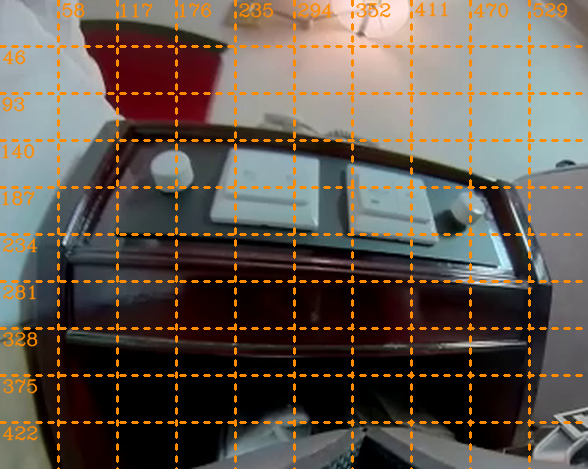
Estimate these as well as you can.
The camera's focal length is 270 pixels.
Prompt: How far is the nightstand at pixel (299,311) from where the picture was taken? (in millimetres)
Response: 205 mm

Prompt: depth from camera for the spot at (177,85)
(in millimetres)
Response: 754 mm

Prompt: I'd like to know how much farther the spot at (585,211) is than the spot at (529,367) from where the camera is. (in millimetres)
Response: 191 mm

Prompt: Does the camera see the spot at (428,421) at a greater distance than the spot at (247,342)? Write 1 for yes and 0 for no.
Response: 1

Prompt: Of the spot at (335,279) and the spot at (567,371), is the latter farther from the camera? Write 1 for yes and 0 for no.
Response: 1

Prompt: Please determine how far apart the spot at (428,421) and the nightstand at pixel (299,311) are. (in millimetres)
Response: 257 mm

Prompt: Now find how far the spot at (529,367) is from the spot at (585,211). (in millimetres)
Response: 468 mm

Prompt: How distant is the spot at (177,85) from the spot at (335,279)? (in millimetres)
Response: 804 mm

